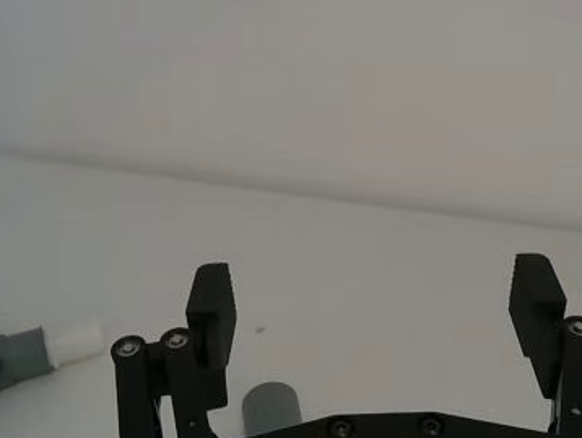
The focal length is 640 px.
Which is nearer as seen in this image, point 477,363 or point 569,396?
point 569,396

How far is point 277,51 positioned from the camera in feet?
1.481

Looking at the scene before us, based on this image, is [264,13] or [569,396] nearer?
[569,396]

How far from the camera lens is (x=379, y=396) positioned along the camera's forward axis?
33.2 centimetres

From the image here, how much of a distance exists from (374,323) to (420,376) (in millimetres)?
46

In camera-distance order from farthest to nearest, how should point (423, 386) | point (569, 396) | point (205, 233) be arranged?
point (205, 233) → point (423, 386) → point (569, 396)

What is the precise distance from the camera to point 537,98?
416 mm

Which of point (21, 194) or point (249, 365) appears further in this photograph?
point (21, 194)

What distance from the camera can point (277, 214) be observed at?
0.469 metres

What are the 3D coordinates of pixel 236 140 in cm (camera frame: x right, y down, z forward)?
(-4.1, -6.1, 50.2)

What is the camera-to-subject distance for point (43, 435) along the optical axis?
1.038 feet

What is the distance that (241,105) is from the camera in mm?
484

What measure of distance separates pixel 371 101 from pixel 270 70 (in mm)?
76

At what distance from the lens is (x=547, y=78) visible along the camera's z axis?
0.407m

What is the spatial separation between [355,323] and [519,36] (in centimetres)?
21.0

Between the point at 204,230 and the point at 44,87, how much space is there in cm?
18.9

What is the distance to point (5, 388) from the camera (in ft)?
1.114

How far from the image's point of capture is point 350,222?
0.461m

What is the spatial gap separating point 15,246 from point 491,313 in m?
0.312

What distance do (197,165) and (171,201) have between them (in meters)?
0.052

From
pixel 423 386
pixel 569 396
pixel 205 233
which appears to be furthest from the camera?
pixel 205 233

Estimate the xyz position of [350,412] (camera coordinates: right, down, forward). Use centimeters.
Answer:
(3.1, 9.8, 32.4)

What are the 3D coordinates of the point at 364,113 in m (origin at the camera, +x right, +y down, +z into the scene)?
(0.054, -0.076, 0.459)
